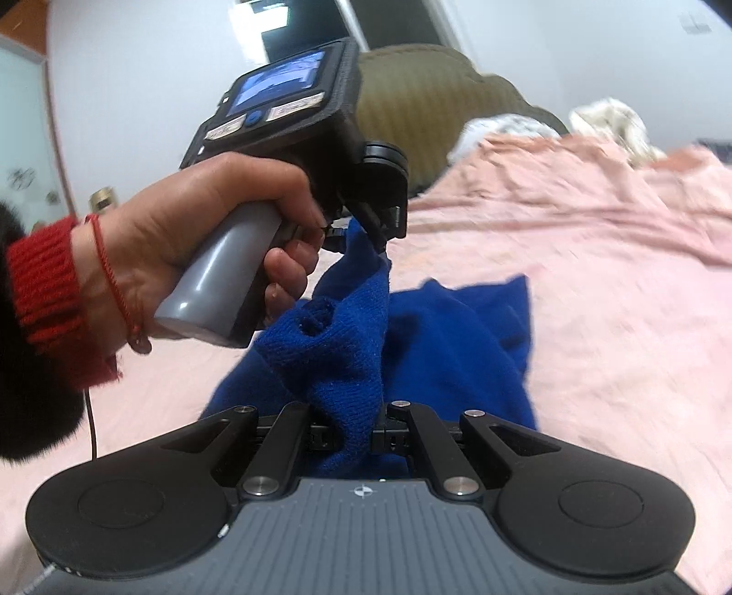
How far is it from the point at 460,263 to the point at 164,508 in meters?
0.399

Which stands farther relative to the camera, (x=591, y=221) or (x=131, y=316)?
(x=591, y=221)

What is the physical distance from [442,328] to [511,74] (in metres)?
2.093

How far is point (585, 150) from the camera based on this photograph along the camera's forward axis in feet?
1.688

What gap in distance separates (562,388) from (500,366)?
0.143 ft

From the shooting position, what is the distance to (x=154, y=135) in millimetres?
1279

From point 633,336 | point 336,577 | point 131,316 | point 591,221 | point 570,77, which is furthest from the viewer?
point 570,77

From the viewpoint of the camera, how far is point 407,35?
1410mm

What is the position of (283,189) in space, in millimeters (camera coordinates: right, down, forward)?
(-37, -55, 151)

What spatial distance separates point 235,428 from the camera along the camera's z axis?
76mm

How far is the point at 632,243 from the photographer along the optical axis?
0.281m

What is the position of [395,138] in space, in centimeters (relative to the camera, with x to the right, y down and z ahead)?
(16.0, -80.7, 150.3)

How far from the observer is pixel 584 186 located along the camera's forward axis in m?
0.485

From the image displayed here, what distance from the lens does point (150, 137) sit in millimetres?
1276

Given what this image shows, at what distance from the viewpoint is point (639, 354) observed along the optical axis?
0.163m

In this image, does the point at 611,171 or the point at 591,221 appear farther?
the point at 611,171

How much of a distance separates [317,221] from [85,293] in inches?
4.73

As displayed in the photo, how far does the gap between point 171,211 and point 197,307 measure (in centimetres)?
4.3

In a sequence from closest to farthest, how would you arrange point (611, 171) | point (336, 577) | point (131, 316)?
point (336, 577), point (131, 316), point (611, 171)

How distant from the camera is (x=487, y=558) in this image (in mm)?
39

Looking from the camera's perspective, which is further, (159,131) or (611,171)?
(159,131)

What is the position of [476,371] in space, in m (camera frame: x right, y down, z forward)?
(0.065, 0.037, 0.183)

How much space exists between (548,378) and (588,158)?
572 millimetres
